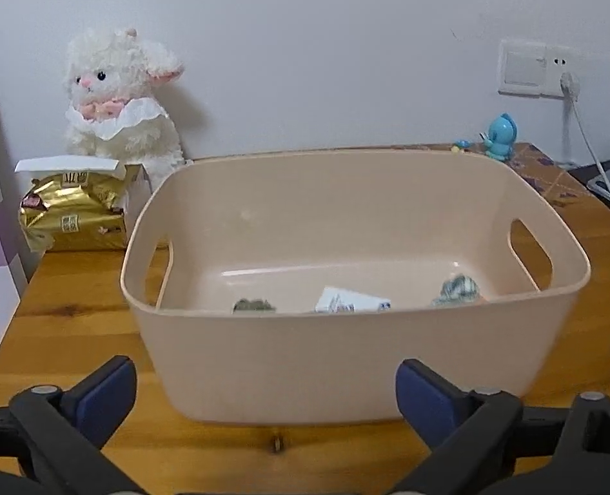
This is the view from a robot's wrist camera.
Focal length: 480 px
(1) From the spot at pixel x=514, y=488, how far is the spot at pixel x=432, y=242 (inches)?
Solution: ~16.1 inches
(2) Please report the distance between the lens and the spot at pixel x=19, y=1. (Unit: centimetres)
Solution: ~52.4 centimetres
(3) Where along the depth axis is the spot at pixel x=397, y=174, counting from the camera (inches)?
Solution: ~16.6 inches
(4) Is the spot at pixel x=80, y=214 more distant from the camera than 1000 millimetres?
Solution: No
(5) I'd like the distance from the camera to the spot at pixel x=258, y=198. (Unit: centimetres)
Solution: ~42.3 centimetres
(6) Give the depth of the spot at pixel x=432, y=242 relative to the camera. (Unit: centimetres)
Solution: ~45.6 centimetres
